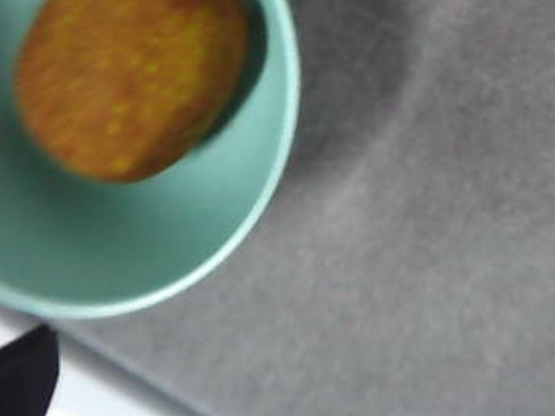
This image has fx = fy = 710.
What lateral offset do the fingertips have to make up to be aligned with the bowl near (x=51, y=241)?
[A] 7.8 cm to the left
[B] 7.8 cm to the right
A
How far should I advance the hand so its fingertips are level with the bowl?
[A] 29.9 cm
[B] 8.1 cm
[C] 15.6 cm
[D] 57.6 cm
B
